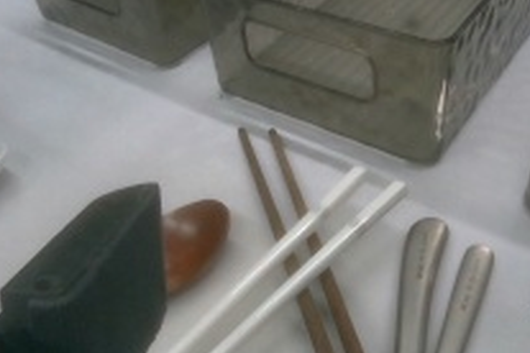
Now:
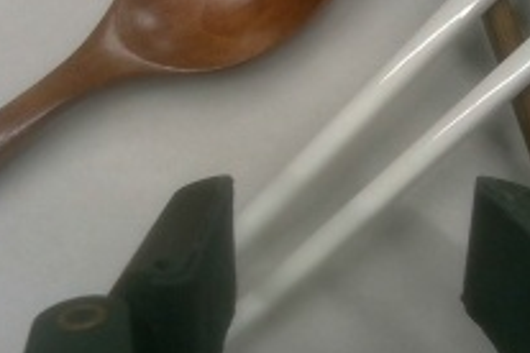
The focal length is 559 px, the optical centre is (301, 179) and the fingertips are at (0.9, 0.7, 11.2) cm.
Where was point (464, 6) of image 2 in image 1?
[270, 256]
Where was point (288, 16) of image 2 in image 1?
[187, 273]
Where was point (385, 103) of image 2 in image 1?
[231, 306]
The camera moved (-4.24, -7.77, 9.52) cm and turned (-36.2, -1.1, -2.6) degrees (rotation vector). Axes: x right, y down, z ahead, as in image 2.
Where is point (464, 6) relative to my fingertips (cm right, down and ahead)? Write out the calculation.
Match in image 1: (270, 256)
Lens distortion: small
Corrected for the turn = (270, 256) rotated by (36.2, 1.1, 2.6) degrees = (283, -124)
Shift in x = 283 − 464 = -181 px
Pixels from centre = 283 − 301 = -18 px
Depth = (focal length × move right − pixels from centre × move ahead) / shift = (559 × (-4.24) − (-18) × 9.52) / (-181) = (-2370.16 − (-171.36)) / (-181) = -2198.8 / (-181) = 12.1 cm
Right of the camera = (x − centre x) × depth / focal length = (464 − 301) × 12.1 / 559 = 3.5 cm
Down from the camera = (y − centre y) × depth / focal length = (6 − 179) × 12.1 / 559 = -3.7 cm
Offset = (right, down, depth) − fingertips = (3.5, -3.7, 12.1) − (0.9, 0.7, 11.2) = (2.6, -4.4, 0.9) cm
If I closed now, would that point be between the fingertips? no
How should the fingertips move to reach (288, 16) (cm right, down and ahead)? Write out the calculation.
Match in image 1: (187, 273)
Lens distortion: small
Corrected for the turn = (187, 273) rotated by (36.2, 1.1, 2.6) degrees = (191, -107)
Shift in y = -107 − 16 = -123 px
Pixels from centre = -107 − 179 = -286 px
Depth = (focal length × move down − pixels from centre × move ahead) / shift = (559 × (-7.77) − (-286) × 9.52) / (-123) = (-4343.43 − (-2722.72)) / (-123) = -1620.71 / (-123) = 13.2 cm
Right of the camera = (x − centre x) × depth / focal length = (288 − 301) × 13.2 / 559 = -0.3 cm
Down from the camera = (y − centre y) × depth / focal length = (16 − 179) × 13.2 / 559 = -3.8 cm
Offset = (right, down, depth) − fingertips = (-0.3, -3.8, 13.2) − (0.9, 0.7, 11.2) = (-1.2, -4.5, 2.0) cm
If I closed now, would that point be between the fingertips? no
